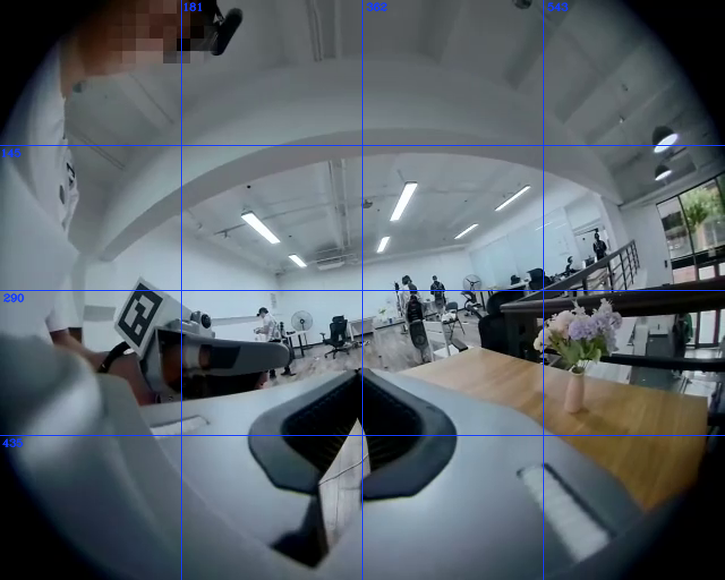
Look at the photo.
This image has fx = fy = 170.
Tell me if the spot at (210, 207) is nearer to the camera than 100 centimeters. no
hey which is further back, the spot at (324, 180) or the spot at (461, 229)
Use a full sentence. Of the spot at (324, 180) and the spot at (461, 229), the one farther from the camera is the spot at (461, 229).
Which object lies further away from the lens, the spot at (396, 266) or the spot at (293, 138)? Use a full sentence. Ranking the spot at (396, 266) and the spot at (293, 138) by depth, the farther comes out as the spot at (396, 266).
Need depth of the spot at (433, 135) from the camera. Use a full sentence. From the lens, the spot at (433, 135) is about 87 centimeters away.
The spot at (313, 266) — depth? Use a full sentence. Looking through the camera, the spot at (313, 266) is about 531 centimeters away.
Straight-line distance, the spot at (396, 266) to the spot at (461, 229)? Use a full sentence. The 3D distance between the spot at (396, 266) and the spot at (461, 229) comes to 262 centimeters.
